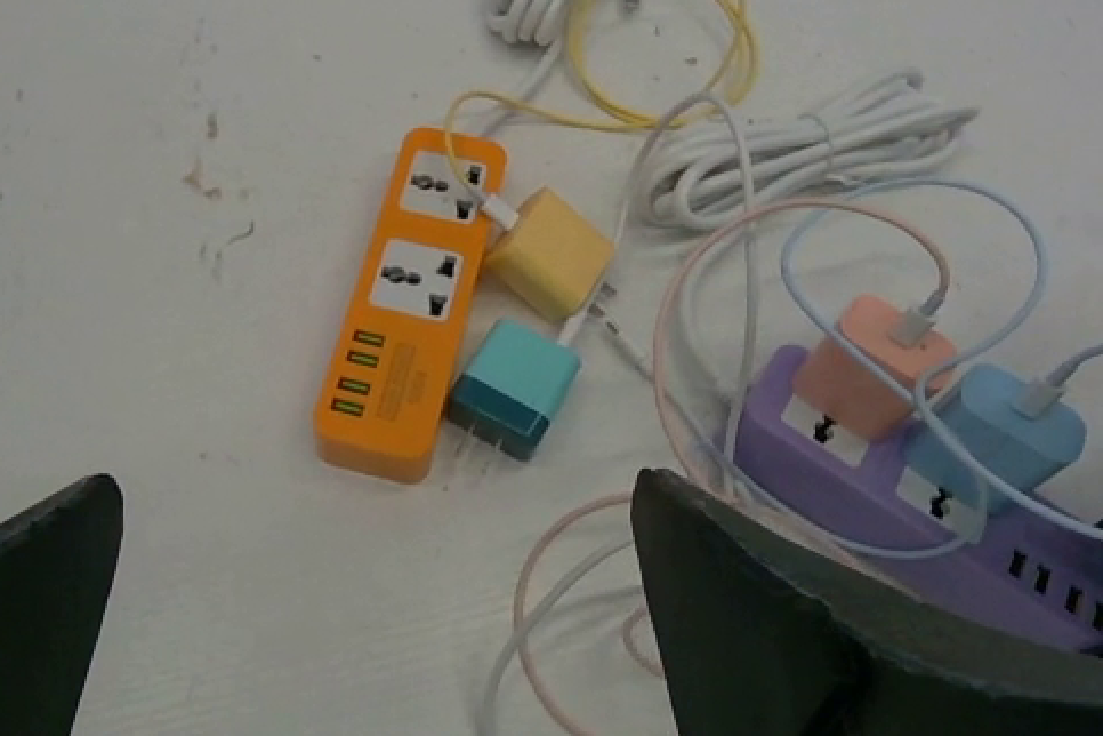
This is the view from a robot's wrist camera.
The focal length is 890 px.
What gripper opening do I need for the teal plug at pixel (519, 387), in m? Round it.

approx. 0.04 m

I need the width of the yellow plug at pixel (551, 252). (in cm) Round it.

approx. 4 cm

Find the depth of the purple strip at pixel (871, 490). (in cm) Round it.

approx. 34 cm

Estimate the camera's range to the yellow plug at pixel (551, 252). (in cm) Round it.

approx. 38 cm

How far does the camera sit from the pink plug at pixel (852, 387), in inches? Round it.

approx. 13 in

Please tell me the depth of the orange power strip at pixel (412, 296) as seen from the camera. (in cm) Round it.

approx. 37 cm

